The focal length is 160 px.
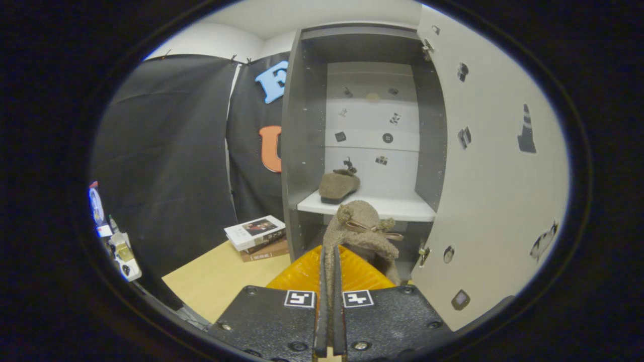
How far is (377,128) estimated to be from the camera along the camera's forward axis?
1.757 ft

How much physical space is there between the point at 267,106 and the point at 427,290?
117.3 cm

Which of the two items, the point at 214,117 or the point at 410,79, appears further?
the point at 214,117

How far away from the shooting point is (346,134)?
570 mm

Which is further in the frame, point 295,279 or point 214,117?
point 214,117

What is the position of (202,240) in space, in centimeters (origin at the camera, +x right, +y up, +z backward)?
(-79.3, -38.4, -77.5)

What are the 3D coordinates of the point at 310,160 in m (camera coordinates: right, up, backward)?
(-0.047, 0.092, -0.475)

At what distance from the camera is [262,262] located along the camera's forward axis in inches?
22.25

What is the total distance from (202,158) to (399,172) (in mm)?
1035

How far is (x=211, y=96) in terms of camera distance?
70.5 centimetres

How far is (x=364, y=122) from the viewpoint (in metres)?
0.544

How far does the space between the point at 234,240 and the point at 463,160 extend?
72.6 centimetres

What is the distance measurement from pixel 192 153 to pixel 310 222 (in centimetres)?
83.0

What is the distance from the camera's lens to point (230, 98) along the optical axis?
83.9 cm

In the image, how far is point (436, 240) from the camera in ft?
0.870

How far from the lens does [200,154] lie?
0.752 metres

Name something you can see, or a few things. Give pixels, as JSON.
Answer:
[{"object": "fuzzy brown slipper", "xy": [359, 226]}]
